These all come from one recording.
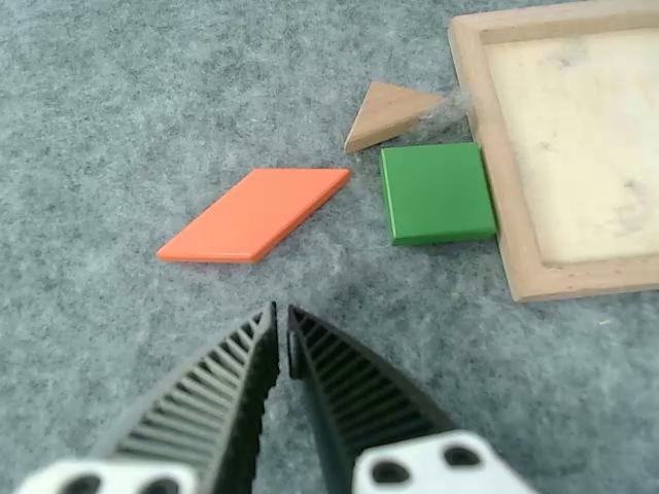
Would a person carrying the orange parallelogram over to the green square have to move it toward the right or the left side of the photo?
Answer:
right
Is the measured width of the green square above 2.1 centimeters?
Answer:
yes
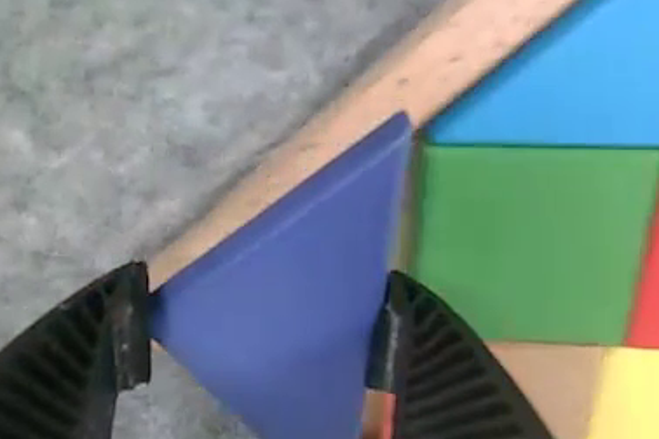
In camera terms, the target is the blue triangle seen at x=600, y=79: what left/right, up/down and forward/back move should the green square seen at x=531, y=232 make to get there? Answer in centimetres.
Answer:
right 0.5 centimeters, up 2.4 centimeters, back 1.4 centimeters
